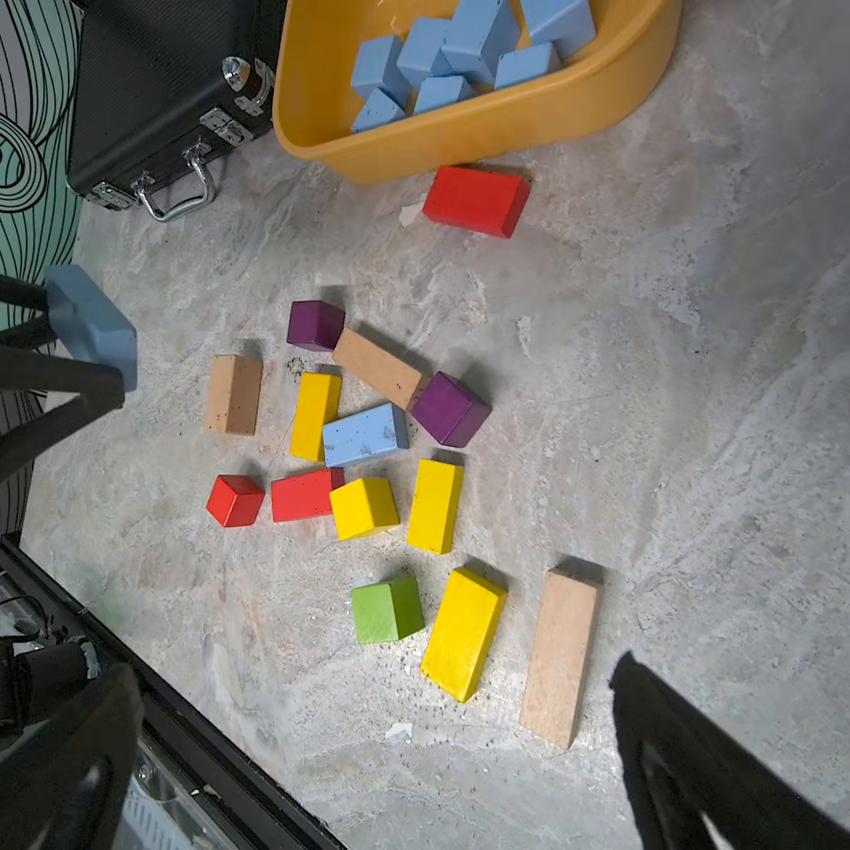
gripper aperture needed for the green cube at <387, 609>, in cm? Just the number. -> 4.1
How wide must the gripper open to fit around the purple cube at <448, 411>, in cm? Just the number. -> 3.7
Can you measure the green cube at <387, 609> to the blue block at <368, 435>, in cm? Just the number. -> 10.1
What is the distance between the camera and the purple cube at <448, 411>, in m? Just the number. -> 0.269
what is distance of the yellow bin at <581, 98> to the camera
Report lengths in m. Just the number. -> 0.227
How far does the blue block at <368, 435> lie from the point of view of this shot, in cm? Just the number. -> 31.6
